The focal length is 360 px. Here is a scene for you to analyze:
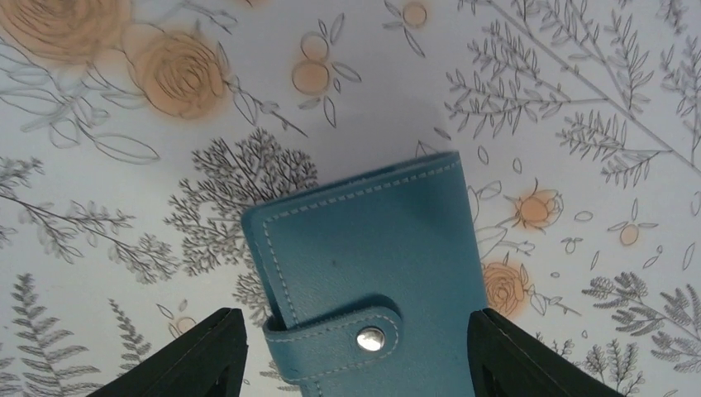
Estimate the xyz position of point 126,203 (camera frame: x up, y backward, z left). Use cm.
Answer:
(-0.2, -12.2, 7.8)

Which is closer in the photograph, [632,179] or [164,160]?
[164,160]

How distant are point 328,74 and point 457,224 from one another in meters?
0.07

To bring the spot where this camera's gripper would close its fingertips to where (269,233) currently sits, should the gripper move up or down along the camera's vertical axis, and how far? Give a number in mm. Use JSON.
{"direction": "up", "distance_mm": 23}

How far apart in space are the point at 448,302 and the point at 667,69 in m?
0.13

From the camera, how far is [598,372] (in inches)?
6.62

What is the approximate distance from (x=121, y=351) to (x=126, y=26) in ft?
0.38

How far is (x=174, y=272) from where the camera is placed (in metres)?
0.13

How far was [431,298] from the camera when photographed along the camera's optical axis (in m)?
0.13

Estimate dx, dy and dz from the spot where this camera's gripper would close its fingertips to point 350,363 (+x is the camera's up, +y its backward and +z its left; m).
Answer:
(-0.025, -0.032, 0.003)

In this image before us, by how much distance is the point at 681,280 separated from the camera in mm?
164

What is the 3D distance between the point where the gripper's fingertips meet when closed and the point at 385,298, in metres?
0.03

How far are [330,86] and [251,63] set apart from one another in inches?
1.07

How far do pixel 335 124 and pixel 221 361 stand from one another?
0.08 metres

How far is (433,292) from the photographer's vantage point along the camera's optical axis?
0.419ft

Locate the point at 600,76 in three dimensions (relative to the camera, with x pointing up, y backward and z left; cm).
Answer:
(4.7, -13.8, -9.7)

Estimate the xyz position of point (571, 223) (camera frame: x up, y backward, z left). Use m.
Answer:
(-0.011, -0.150, -0.092)

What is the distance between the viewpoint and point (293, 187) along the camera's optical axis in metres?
0.13

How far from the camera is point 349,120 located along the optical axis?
5.03 inches

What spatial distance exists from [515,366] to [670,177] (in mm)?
138

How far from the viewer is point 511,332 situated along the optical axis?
0.08m

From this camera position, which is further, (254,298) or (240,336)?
(254,298)

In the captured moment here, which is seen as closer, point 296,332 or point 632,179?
point 296,332

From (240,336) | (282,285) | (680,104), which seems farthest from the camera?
(680,104)

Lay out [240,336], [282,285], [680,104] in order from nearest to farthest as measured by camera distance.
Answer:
[240,336]
[282,285]
[680,104]

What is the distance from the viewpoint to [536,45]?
132mm

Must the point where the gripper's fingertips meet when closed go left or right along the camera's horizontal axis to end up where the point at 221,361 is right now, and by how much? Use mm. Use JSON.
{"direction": "left", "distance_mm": 32}
